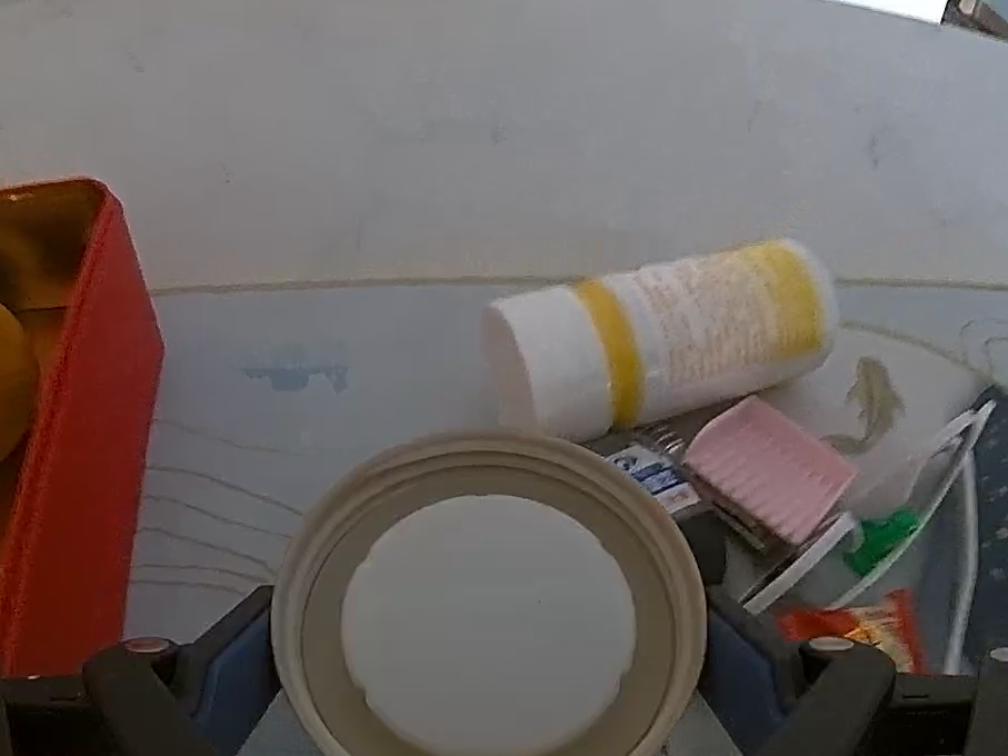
What's the actual width across the white bottle at [662, 327]? I need it in inches. Tell me briefly. Answer: Probably around 1.7 inches.
How far apart are the white bottle at [662, 327] and the red tin at [77, 463] in real space, point to point? I need it in inches. Tell me briefly. Answer: Approximately 6.0 inches.
Could you figure out which of the white bottle at [662, 327] and the red tin at [77, 463] is farther away? Tell me briefly. Answer: That's the white bottle.
How far from the camera would you say the round lid at [492, 628] is? I need it in inches. Tell me briefly. Answer: It's about 5.4 inches away.
